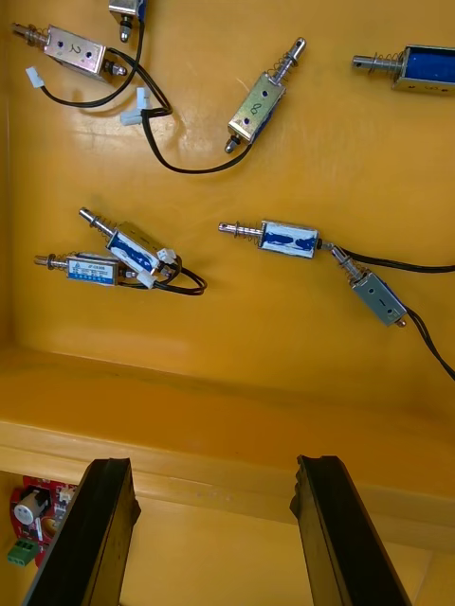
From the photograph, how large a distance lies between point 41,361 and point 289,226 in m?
0.171

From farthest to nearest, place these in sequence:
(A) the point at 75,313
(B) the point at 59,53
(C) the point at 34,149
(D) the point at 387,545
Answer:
(D) the point at 387,545
(A) the point at 75,313
(C) the point at 34,149
(B) the point at 59,53

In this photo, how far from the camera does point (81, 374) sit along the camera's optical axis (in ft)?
0.734

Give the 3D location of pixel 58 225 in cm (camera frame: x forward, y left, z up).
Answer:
(21.8, 9.4, 4.0)

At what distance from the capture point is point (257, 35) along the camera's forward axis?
18.3 centimetres

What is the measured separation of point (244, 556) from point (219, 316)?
0.182m

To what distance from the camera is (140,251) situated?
7.93 inches

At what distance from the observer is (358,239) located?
0.203 m

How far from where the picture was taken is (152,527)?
26.8 cm

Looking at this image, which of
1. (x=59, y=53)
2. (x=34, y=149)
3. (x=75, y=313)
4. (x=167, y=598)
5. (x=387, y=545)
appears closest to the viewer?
(x=59, y=53)

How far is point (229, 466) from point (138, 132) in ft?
0.579

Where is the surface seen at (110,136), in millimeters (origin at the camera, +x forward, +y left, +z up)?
(201, 59, 86)

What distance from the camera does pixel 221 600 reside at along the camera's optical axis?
27.9cm

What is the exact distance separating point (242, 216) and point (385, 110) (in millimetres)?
89

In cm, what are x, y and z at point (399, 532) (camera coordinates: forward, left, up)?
(17.2, -8.5, -11.2)

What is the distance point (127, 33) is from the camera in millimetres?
179

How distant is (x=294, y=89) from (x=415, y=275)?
0.119 meters

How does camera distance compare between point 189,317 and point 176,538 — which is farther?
point 176,538

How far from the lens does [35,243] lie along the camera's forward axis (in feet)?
0.729

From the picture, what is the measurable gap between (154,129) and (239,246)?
0.078 metres

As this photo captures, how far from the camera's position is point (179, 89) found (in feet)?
0.631

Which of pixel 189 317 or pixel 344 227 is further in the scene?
pixel 189 317
